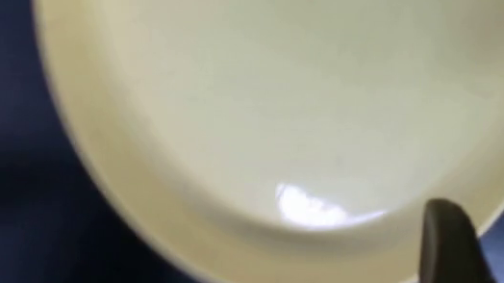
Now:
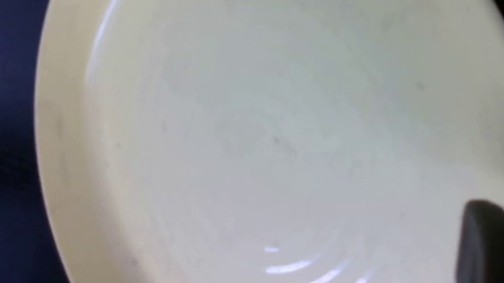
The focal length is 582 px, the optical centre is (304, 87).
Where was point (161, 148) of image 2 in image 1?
[134, 105]
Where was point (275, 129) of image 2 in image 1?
[234, 62]
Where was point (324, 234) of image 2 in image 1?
[293, 146]
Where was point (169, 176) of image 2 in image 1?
[146, 129]
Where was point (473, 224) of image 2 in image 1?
on the gripper
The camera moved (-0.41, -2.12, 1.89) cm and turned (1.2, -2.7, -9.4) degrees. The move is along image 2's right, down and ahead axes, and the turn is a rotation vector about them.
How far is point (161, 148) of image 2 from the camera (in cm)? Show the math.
Same point in image 1: (134, 105)
Lens distortion: small
Corrected for the turn = (134, 105) rotated by (-1.2, 2.7, 9.4) degrees = (162, 91)
Parallax in y = 91 − 148 = -57 px
Pixels from centre = 91 − 87 = 4 px
Depth = (focal length × move down − pixels from centre × move ahead) / parallax = (582 × (-2.12) − 4 × 1.89) / (-57) = (-1233.84 − 7.56) / (-57) = -1241.4 / (-57) = 21.8 cm
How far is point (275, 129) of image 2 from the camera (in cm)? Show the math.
Same point in image 1: (234, 62)
Lens distortion: small
Corrected for the turn = (234, 62) rotated by (-1.2, 2.7, 9.4) degrees = (266, 65)
Parallax in y = 65 − 129 = -64 px
Pixels from centre = 65 − 87 = -22 px
Depth = (focal length × move down − pixels from centre × move ahead) / parallax = (582 × (-2.12) − (-22) × 1.89) / (-64) = (-1233.84 − (-41.58)) / (-64) = -1192.26 / (-64) = 18.6 cm
